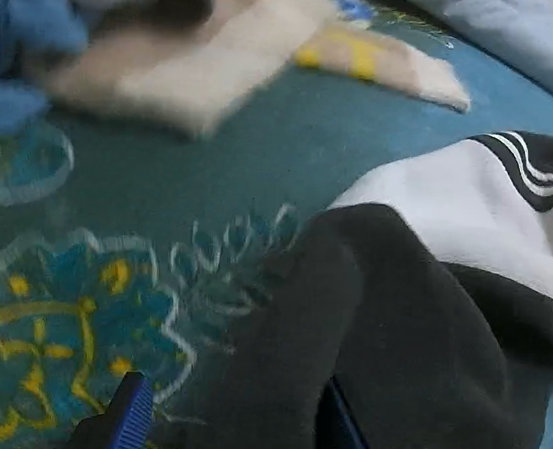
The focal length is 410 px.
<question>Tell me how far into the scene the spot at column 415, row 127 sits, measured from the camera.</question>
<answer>26.7cm</answer>
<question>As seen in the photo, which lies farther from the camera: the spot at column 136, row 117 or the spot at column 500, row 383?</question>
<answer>the spot at column 136, row 117</answer>
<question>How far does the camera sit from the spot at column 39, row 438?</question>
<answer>10.0cm</answer>
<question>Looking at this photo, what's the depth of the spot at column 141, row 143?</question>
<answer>20.1cm</answer>
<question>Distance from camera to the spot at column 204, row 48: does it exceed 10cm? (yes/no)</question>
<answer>yes</answer>
